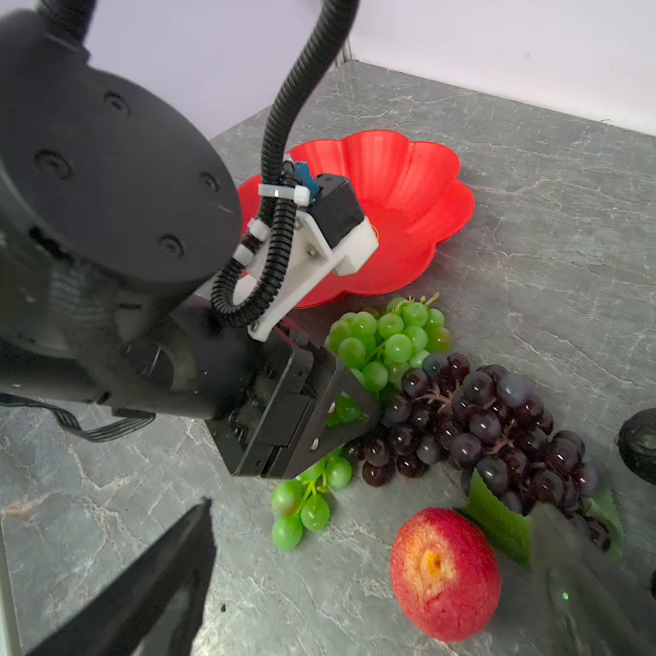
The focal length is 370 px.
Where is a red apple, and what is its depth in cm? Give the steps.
Pixel: (444, 573)
Opposite edges: (395, 594), (495, 554)
Apparent size = √((495 − 395)² + (594 − 554)²) = 108 px
Actual size ≈ 5.4 cm
Depth = focal length × actual size ÷ apparent size = 370 × 5.4 ÷ 108 = 18.5 cm
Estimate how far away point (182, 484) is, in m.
0.28
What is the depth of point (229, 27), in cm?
62.4
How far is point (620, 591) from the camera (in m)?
0.07
